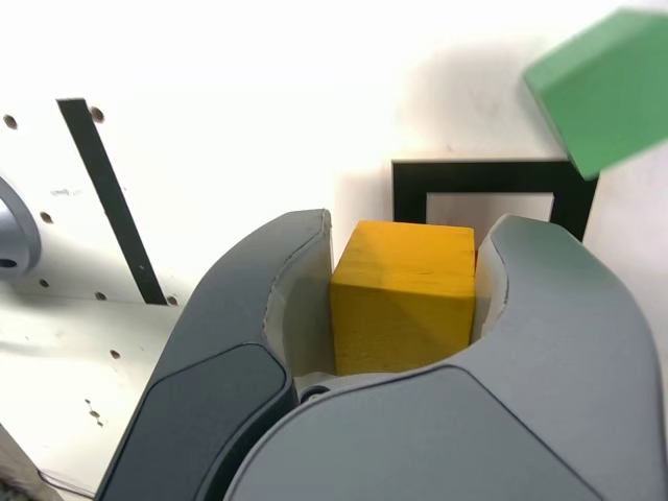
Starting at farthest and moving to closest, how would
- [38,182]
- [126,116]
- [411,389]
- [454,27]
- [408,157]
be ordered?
[38,182]
[126,116]
[408,157]
[454,27]
[411,389]

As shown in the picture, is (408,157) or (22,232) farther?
(22,232)

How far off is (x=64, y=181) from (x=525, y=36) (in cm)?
27.5

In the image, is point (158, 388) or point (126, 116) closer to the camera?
point (158, 388)

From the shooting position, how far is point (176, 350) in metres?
0.076

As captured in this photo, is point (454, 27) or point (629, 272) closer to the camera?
point (454, 27)

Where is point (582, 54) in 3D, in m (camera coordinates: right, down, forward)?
(0.089, -0.069, 0.142)

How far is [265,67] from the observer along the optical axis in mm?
197

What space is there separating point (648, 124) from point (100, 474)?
621mm

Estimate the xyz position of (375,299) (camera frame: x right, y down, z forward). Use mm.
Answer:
(12, 13, 112)

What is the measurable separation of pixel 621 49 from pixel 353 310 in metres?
0.121

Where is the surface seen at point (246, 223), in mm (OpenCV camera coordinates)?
(-51, -17, 249)

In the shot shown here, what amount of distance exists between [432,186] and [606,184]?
81 mm

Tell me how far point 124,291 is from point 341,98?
0.727 ft

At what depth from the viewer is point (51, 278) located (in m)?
0.318

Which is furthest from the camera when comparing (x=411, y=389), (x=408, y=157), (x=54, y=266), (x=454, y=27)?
(x=54, y=266)

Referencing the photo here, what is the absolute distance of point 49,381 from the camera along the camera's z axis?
40.6 centimetres

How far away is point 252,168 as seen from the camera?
22.8cm

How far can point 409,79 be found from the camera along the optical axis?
0.186 metres

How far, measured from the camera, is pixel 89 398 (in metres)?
0.405

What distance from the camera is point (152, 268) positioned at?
0.944 feet

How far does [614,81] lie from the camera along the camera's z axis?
0.136 m

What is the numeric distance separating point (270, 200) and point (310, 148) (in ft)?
0.135
